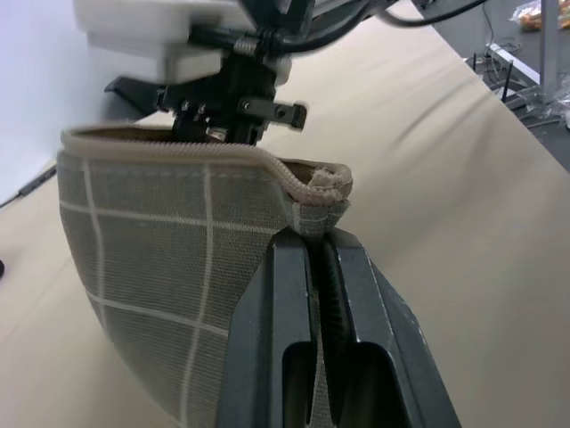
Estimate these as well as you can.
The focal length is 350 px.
Prompt: Which is farther out, the point at (200, 113) or the flat grey plaid fabric pouch located at (169, 267)?
Response: the point at (200, 113)

Prompt: Please report the distance between the lens and the point at (271, 217). Use centimeters.
Response: roughly 10.3 centimetres

Prompt: Taking 6 centimetres as the threshold, is the point at (111, 201) beyond it from the camera? Return a boolean.
Response: true

Prompt: Is the point at (267, 77) more remote from the camera than the point at (130, 262)? Return a boolean.
Response: true

Prompt: quick q: the point at (67, 160) under 7 centimetres from the cam? Return a boolean.
Response: false

